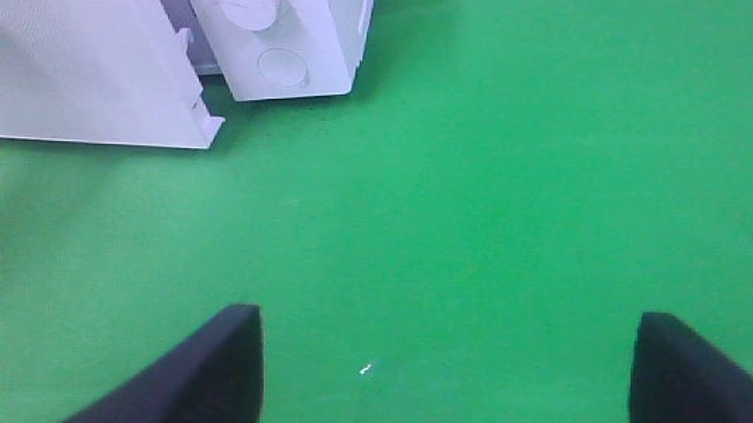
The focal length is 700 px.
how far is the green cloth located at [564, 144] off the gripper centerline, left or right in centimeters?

8.7 cm to the right or so.

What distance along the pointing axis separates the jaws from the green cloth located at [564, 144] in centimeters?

Estimated 36.6 cm.

